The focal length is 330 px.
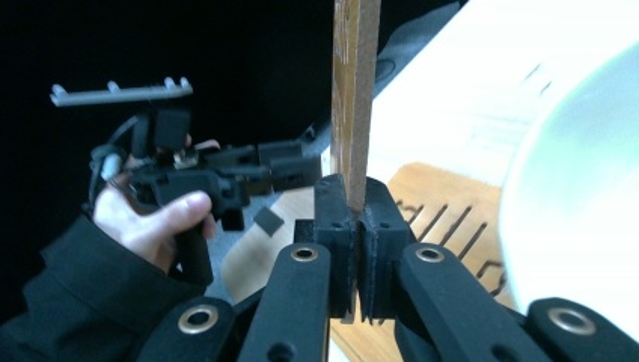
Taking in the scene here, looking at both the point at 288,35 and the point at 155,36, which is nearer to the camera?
the point at 155,36

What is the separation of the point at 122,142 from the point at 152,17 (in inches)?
35.97

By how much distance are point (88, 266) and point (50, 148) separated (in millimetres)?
958

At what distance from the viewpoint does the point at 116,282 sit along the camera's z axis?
8.23 inches

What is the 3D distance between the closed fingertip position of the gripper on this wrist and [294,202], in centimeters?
22.9

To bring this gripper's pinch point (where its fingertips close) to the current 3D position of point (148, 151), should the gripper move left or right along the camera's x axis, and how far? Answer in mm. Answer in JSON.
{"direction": "left", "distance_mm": 125}

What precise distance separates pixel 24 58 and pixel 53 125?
0.178 meters

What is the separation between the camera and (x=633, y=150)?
11.1 centimetres

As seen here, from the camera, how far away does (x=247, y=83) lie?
3.876ft

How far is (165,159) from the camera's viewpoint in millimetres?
232

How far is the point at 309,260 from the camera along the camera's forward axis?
0.230ft

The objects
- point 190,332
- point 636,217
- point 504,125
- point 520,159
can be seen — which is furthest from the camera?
point 504,125

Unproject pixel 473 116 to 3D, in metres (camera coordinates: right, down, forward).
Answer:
(0.132, -0.054, 0.277)

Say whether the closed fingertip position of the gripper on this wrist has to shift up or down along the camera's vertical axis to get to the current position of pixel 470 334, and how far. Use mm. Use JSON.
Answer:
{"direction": "down", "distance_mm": 17}

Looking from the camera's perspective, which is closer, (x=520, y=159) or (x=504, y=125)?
(x=520, y=159)

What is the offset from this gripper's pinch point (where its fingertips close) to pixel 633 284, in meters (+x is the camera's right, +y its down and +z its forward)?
(0.104, 0.031, 0.004)

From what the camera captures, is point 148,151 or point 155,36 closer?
point 148,151

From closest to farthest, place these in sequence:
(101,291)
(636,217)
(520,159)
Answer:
(520,159) → (636,217) → (101,291)

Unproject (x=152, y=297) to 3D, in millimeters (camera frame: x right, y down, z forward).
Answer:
(-113, 80, 222)

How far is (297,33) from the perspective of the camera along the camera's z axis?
1.211 m

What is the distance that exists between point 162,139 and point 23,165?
991 mm

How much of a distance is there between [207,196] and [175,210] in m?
0.021

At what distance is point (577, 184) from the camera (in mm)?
109

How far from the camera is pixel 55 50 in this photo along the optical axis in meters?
0.855

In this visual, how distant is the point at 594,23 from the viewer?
27.2 centimetres

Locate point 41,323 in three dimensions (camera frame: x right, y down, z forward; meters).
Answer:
(-0.174, 0.090, 0.204)
